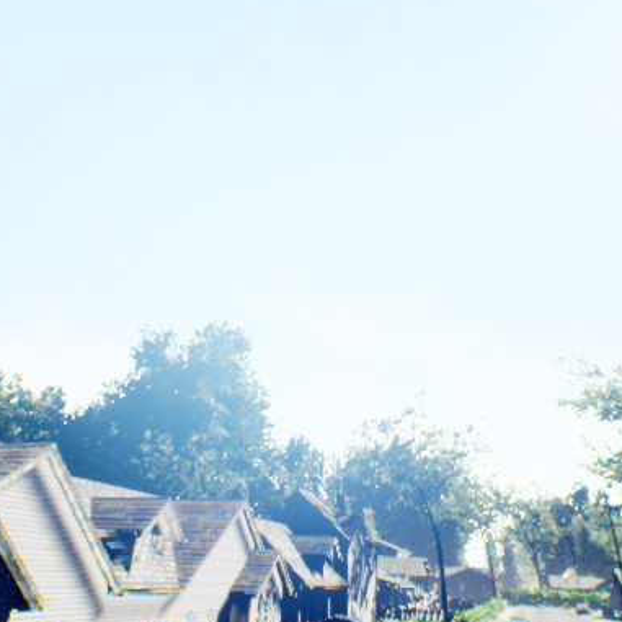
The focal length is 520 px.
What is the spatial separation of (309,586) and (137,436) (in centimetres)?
3619

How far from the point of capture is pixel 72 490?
19569mm

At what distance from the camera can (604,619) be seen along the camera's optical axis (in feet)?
253

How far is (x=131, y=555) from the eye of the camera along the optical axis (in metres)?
23.3

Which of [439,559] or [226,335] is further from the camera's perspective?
[226,335]

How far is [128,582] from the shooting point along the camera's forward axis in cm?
2247

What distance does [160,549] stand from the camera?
25.1 m

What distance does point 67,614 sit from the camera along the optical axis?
19.5 m

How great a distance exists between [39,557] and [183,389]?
57.6 metres

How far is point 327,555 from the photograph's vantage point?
1709 inches

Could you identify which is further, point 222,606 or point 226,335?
point 226,335

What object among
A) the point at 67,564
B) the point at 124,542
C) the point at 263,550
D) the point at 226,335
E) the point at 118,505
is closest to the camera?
the point at 67,564

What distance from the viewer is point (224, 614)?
95.3 ft

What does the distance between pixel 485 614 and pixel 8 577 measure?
56219mm

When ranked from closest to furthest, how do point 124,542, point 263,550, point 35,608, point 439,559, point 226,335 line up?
point 35,608 → point 124,542 → point 263,550 → point 439,559 → point 226,335

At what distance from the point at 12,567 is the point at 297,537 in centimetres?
3355

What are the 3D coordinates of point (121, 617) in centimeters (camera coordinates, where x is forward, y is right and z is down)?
(2200, -747, 1210)

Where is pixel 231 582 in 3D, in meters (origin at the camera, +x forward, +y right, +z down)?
(29.96, -4.31, 14.71)

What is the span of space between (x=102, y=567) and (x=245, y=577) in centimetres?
1171

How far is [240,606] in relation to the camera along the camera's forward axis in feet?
97.1

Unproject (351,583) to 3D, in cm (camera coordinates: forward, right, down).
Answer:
(4932, 378, 2450)

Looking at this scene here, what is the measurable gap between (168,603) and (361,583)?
32.2m

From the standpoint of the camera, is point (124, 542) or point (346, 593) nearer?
point (124, 542)
